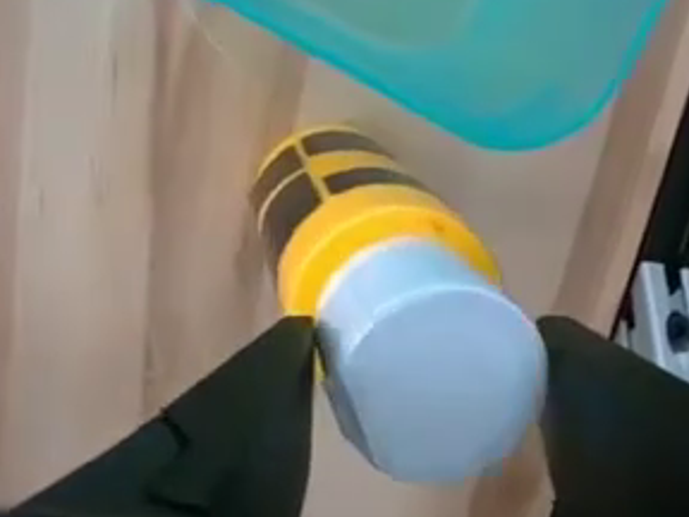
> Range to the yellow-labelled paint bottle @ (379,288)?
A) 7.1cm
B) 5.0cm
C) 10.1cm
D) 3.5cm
C) 10.1cm
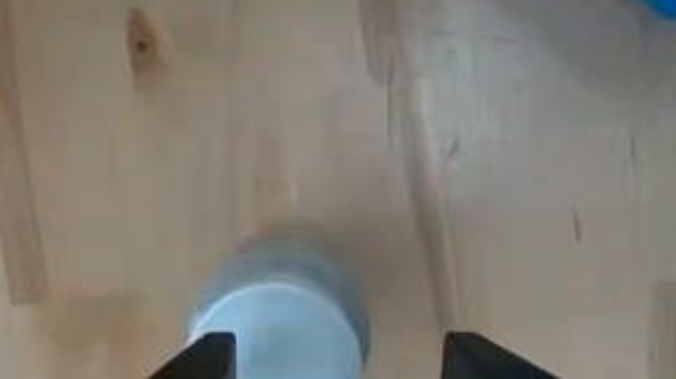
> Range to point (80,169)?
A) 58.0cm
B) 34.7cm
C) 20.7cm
C) 20.7cm
